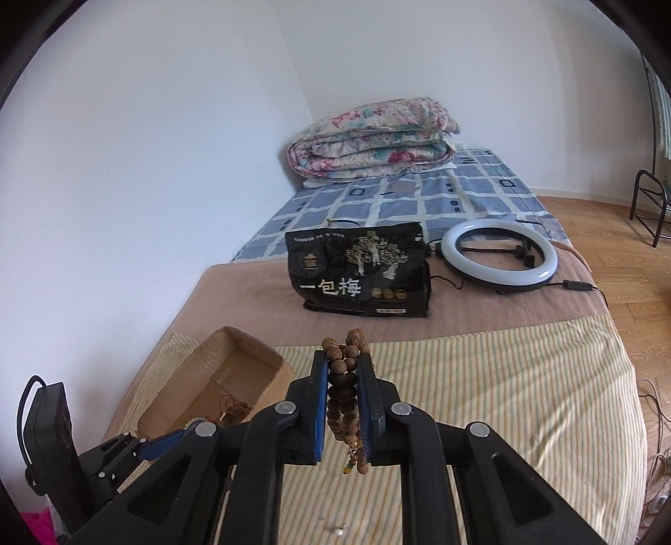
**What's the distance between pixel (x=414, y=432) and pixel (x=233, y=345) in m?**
0.433m

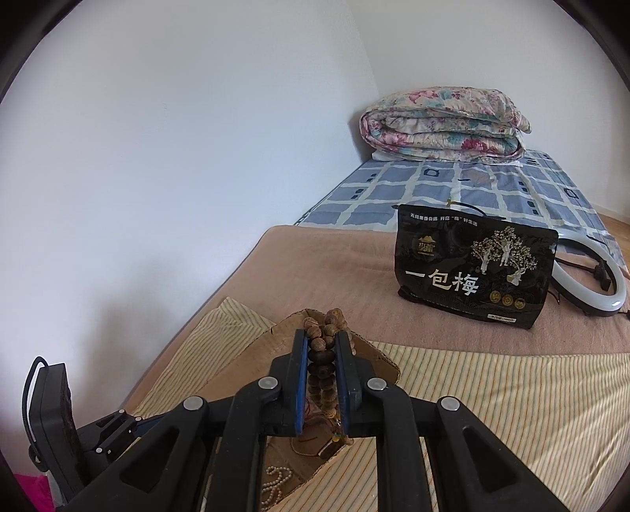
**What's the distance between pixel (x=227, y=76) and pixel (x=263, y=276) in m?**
0.521m

